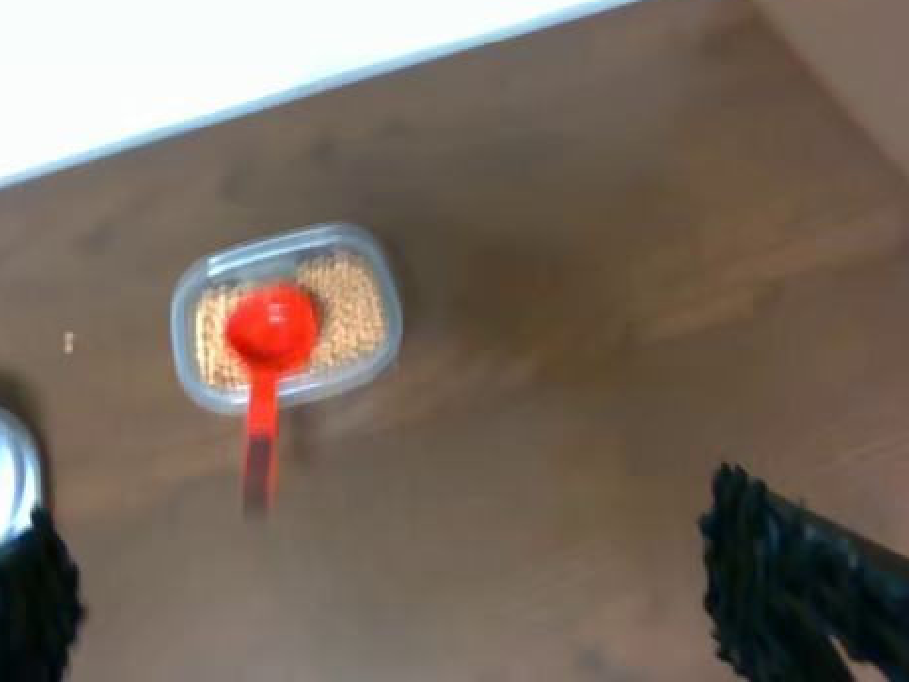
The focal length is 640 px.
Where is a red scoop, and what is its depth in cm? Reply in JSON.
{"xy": [269, 329], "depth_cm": 46.0}
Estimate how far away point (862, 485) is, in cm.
43.2
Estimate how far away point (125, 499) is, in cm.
47.8
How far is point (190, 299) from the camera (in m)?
0.469
